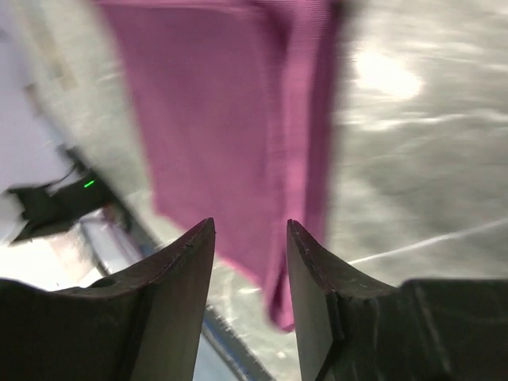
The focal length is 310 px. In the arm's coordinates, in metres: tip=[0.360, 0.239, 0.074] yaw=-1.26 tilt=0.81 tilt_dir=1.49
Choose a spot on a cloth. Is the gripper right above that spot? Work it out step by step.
Cloth: pixel (230, 77)
Spot straight below the gripper: (312, 185)
Offset right in the picture ≈ -0.070 m
Offset up in the picture ≈ 0.048 m
Picture right, in the arm's axes = (cos(yaw), sin(yaw)) = (cos(-1.26), sin(-1.26)) = (0.306, -0.952)
Picture up, in the arm's axes = (-sin(yaw), cos(yaw)) = (0.952, 0.306)
Move = offset right * picture right + offset up * picture up = -0.070 * (0.306, -0.952) + 0.048 * (0.952, 0.306) = (0.024, 0.081) m
Target = tip + move = (0.360, 0.239) + (0.024, 0.081) = (0.384, 0.320) m
Length of the move = sqrt(0.024^2 + 0.081^2) = 0.084 m
Lined up (within 0.02 m)? 0.084 >= 0.02, so no
